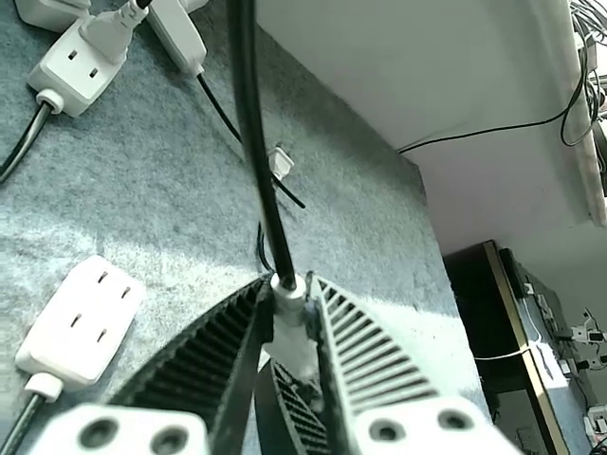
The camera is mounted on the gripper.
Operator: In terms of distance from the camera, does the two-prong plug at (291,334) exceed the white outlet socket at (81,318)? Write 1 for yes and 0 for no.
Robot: 0
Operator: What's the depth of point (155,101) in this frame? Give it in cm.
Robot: 27.9 centimeters
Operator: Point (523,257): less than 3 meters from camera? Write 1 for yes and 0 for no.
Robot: 1
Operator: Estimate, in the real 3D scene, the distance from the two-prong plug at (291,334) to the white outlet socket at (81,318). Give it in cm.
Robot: 9.6 centimeters
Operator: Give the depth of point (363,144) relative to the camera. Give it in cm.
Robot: 56.4 centimeters
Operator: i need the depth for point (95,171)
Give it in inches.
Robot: 8.8 inches
